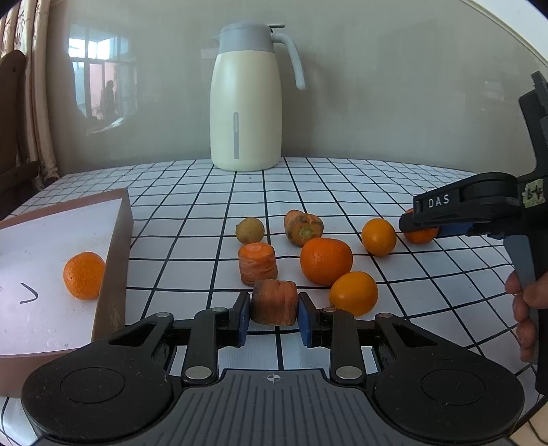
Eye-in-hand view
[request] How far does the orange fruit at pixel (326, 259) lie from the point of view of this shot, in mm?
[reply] 181 mm
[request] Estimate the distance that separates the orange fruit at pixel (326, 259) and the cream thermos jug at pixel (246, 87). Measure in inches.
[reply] 13.0 in
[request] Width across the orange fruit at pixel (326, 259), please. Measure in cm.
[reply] 3.9 cm
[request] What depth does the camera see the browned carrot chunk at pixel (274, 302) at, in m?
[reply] 0.132 m
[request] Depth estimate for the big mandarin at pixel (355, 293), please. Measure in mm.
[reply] 156 mm
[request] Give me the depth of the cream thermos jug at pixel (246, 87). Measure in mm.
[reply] 368 mm
